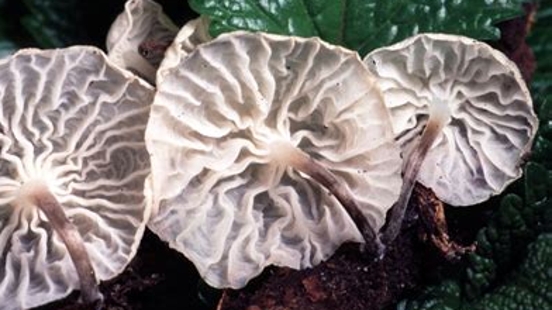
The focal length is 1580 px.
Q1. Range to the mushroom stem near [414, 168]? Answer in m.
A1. 0.164 meters

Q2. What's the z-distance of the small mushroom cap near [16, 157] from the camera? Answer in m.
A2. 0.164 meters

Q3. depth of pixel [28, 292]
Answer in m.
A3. 0.164 meters

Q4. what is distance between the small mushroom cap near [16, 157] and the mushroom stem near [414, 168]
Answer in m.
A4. 0.042 meters

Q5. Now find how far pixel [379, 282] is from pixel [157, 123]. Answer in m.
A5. 0.030 meters

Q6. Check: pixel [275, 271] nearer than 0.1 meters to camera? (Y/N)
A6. N

